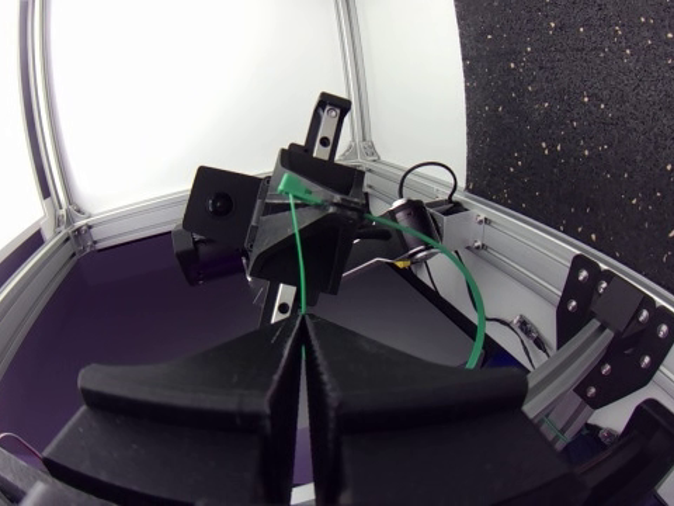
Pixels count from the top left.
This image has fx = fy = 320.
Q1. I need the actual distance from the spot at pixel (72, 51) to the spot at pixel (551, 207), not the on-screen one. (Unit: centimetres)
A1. approx 94.5 centimeters

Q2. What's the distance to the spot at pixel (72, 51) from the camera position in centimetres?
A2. 42.0 centimeters.

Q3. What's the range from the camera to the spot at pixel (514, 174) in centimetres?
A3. 36.8 centimeters.

